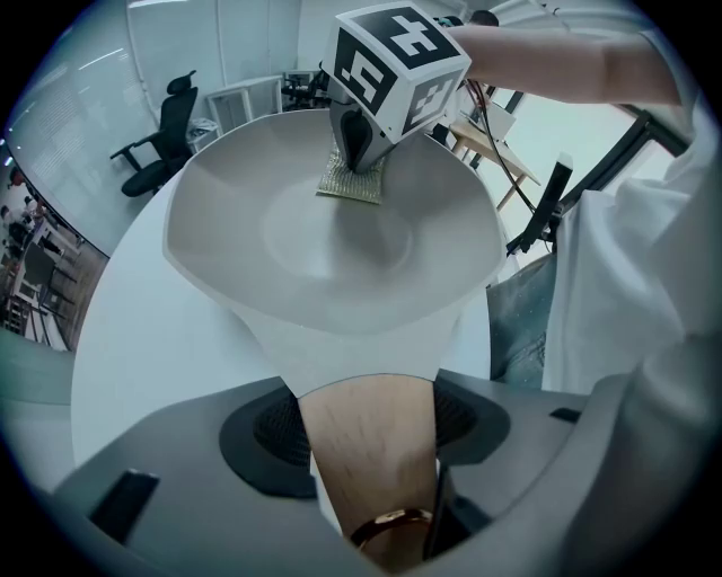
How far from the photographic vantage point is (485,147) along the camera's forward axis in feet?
2.393

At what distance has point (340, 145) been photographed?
18.8 centimetres

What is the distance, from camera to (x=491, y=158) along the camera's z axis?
77.3 centimetres

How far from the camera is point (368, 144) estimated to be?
0.539 ft

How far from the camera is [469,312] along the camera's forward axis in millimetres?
187

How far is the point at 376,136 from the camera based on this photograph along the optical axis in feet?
0.492
